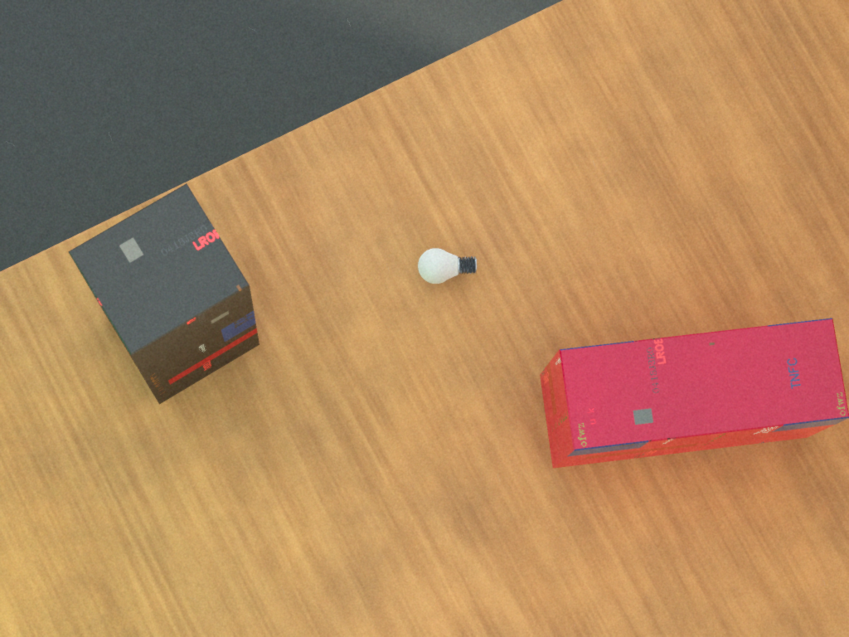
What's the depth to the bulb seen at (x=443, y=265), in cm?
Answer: 116.2 cm.
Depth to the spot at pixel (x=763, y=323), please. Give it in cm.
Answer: 119.0 cm.
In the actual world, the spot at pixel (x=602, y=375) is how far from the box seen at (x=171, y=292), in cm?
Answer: 26.3 cm.
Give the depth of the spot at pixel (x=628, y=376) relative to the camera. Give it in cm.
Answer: 107.9 cm.
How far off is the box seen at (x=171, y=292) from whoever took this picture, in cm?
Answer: 98.2 cm.
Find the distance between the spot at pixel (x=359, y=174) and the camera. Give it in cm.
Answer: 119.2 cm.
